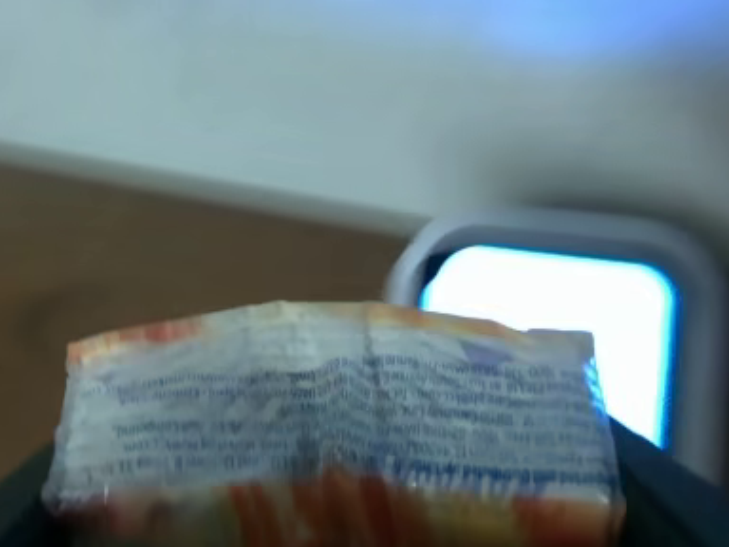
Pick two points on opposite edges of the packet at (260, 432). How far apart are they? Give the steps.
Actual size: about 6.0 cm
Opposite edges: (57, 432), (608, 432)
Size in the image = 608 - 57 = 551 px
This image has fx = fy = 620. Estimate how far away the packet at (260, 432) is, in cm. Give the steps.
Distance = focal length * actual size / size in the image = 620 * 6.0 / 551 = 6.8 cm
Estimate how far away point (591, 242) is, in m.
0.173
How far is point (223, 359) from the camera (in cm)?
6.8
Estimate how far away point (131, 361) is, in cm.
6.9
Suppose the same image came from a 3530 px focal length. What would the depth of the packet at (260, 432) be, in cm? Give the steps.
Distance = focal length * actual size / size in the image = 3530 * 6.0 / 551 = 38.4 cm
